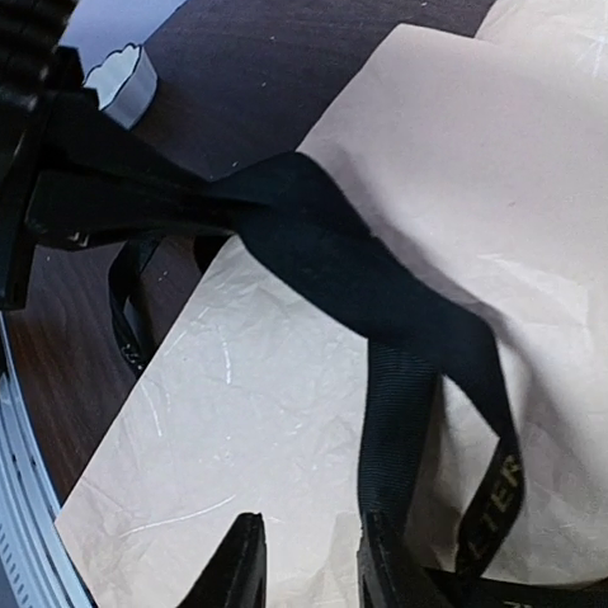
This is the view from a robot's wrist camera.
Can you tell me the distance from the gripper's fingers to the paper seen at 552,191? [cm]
12.4 cm
